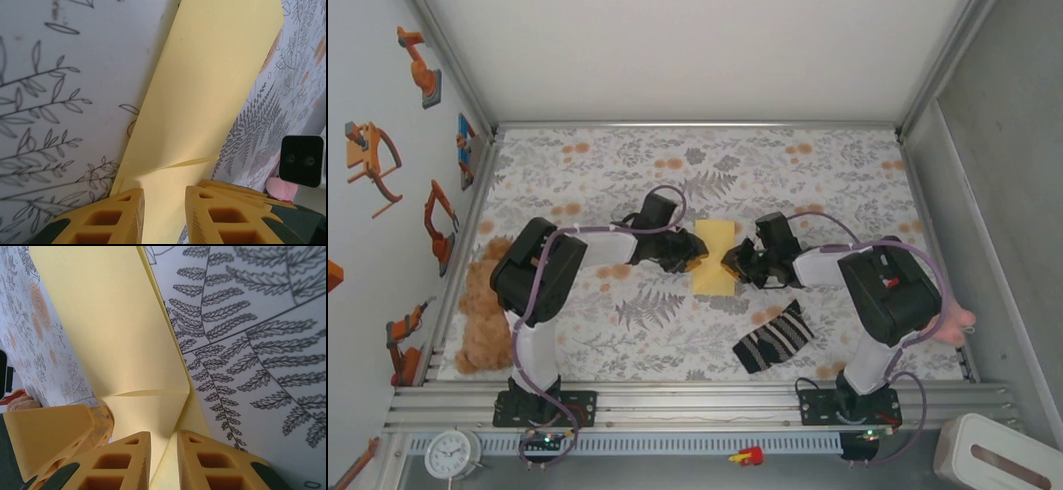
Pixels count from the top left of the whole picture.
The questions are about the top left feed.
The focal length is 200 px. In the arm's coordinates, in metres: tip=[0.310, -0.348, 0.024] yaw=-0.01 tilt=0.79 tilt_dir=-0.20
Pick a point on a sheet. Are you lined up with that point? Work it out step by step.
Sheet: at (214, 86)
Where the gripper would land if it went straight down: (149, 183)
Gap right in the picture ~ 0.048 m
Gap up in the picture ~ 0.037 m
Picture right, in the arm's axes = (cos(yaw), sin(yaw)) = (cos(-0.01), sin(-0.01)) = (1.000, -0.010)
Picture up, in the arm's axes = (-sin(yaw), cos(yaw)) = (0.010, 1.000)
Move = gap right * picture right + gap up * picture up = 0.048 * (1.000, -0.010) + 0.037 * (0.010, 1.000) = (0.048, 0.037) m
New position = tip + move = (0.310, -0.348) + (0.048, 0.037) = (0.358, -0.311) m
Length of the move = sqrt(0.048**2 + 0.037**2) = 0.061 m
Lined up (within 0.02 m)? 0.061 >= 0.02, so no
